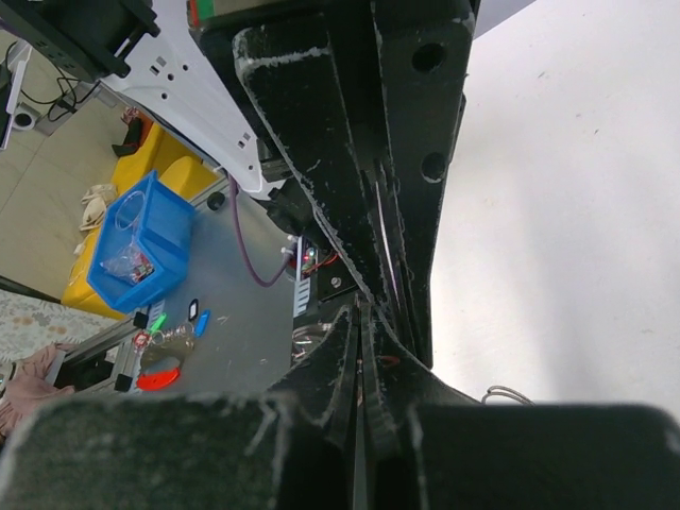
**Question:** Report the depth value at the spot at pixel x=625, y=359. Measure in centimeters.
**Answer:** About 34.8 centimeters

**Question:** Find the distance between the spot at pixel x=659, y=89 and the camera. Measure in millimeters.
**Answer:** About 449 millimeters

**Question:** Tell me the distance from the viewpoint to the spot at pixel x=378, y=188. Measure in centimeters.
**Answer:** About 13.2 centimeters

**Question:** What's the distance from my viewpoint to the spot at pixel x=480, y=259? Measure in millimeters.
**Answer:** About 484 millimeters

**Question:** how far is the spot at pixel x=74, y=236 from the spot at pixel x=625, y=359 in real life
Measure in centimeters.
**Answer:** About 301.7 centimeters

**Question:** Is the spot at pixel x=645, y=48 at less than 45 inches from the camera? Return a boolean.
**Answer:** True

